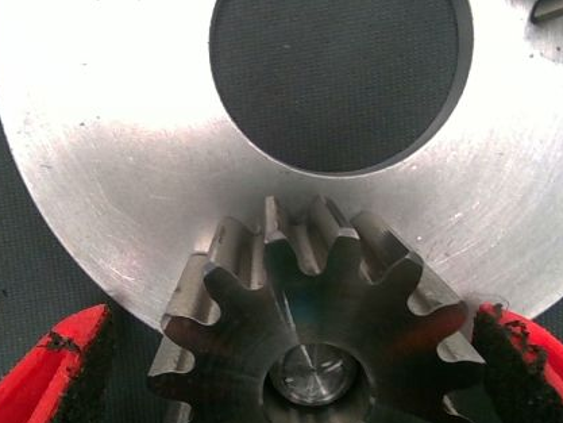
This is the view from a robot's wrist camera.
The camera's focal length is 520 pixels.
Locate a round steel plate with one point. Answer: <120, 180>
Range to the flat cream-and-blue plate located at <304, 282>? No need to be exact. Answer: I can't see the flat cream-and-blue plate here.
